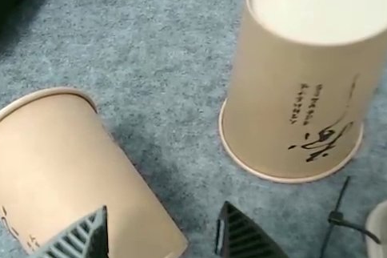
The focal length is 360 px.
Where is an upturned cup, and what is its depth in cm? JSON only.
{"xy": [307, 63], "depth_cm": 12.8}
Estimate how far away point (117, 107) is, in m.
0.24
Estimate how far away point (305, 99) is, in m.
0.14
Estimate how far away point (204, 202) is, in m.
0.20
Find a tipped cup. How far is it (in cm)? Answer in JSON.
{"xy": [52, 168], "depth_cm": 15.0}
